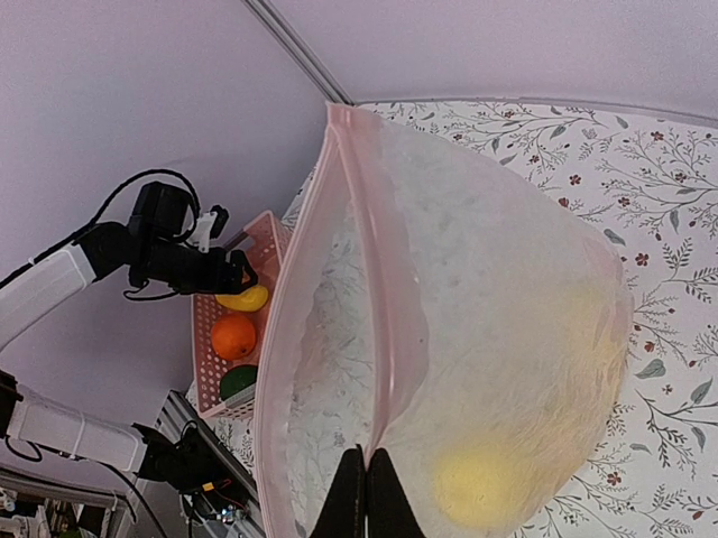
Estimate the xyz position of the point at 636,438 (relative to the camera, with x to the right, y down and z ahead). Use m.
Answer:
(0.268, 0.167, 0.278)

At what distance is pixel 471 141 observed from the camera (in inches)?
22.19

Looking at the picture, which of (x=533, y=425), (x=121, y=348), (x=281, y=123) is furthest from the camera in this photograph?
(x=281, y=123)

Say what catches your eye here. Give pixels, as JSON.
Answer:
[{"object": "pinkish zipper", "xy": [387, 315]}]

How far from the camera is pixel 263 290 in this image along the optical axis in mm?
613

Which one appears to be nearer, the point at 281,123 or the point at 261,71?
the point at 261,71

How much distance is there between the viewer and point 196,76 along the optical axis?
1.921 feet

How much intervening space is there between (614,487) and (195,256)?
57.9cm

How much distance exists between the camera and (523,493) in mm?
291

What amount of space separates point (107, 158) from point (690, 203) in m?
0.83

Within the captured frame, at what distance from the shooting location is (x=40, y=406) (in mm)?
315

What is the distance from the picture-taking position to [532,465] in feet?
0.95

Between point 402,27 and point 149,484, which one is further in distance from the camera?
point 149,484

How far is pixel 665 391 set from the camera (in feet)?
0.92

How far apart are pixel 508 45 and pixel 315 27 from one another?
36.7 centimetres

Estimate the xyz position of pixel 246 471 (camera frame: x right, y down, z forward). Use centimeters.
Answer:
(-17.4, 30.9, 50.6)

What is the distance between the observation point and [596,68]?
423 mm

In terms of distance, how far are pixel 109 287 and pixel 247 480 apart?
0.39 metres
